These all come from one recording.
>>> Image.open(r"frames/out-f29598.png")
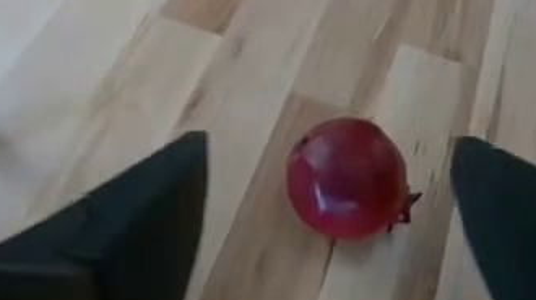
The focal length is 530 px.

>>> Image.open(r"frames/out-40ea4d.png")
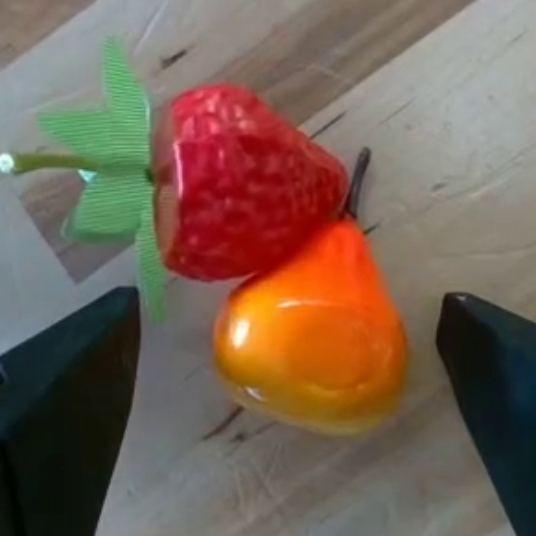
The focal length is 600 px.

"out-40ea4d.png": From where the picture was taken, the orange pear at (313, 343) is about 83 mm away.
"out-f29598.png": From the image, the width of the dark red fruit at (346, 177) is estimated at 47 mm.
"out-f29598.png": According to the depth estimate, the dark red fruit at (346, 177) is 197 mm from the camera.
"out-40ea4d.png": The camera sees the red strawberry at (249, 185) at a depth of 87 mm.
